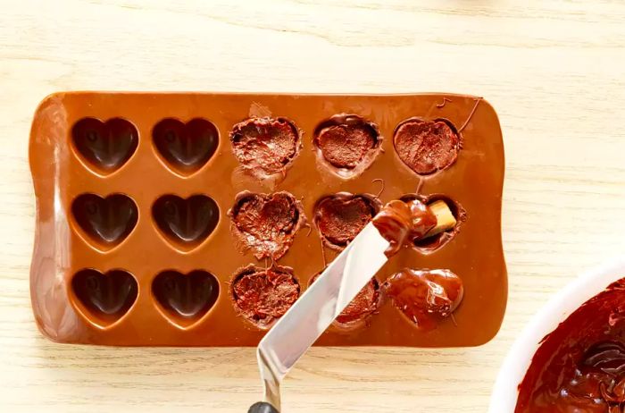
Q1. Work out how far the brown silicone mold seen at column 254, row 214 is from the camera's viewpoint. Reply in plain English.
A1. I'd estimate 449 millimetres.

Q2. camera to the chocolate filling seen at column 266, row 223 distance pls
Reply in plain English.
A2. I'd say 450 millimetres.

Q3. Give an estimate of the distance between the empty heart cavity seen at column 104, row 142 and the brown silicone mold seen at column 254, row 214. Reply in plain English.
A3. Roughly 79 millimetres.

